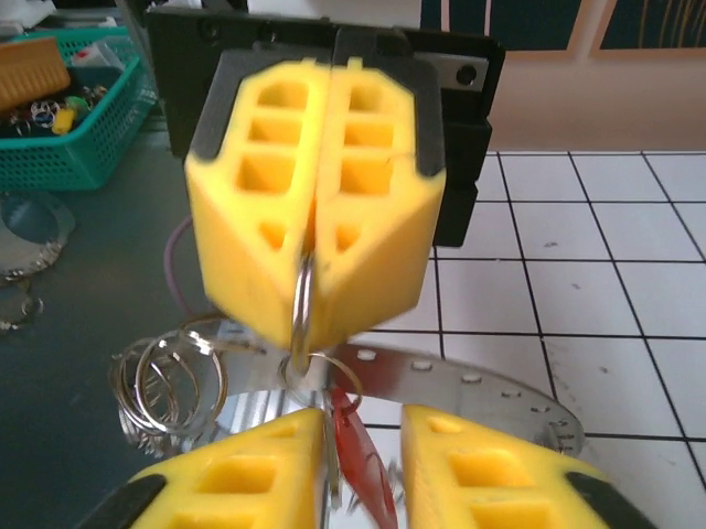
### Not the pixel distance, the real one: how far is the spot at pixel (505, 179) from the spot at pixel (78, 506), in centimetres? Just the number.
59.0

### What's the distance from my viewpoint to the spot at pixel (98, 493), in centimetres? Just the number.
36.5

### What's nearer the camera in this picture, the spot at pixel (505, 179) or the spot at pixel (440, 291)?
spot at pixel (440, 291)

### From the camera's point of view, is the spot at pixel (525, 317) or the spot at pixel (687, 224) farther away?
spot at pixel (687, 224)

### How far does the camera sit from the spot at pixel (319, 149), in centimetres? Just the number.
8.6

